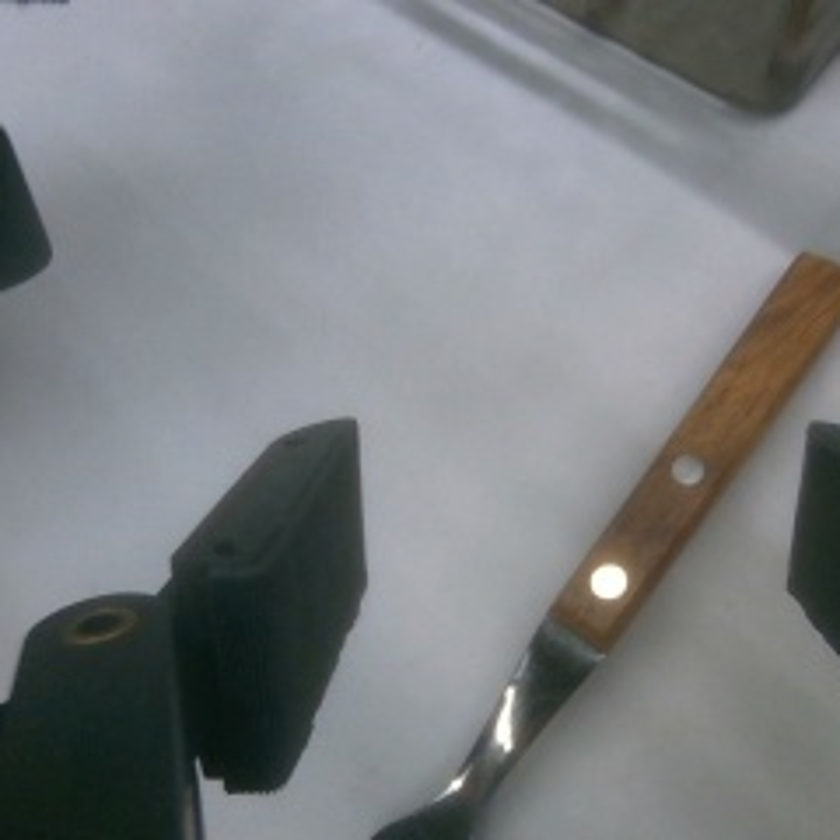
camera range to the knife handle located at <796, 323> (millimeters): 158
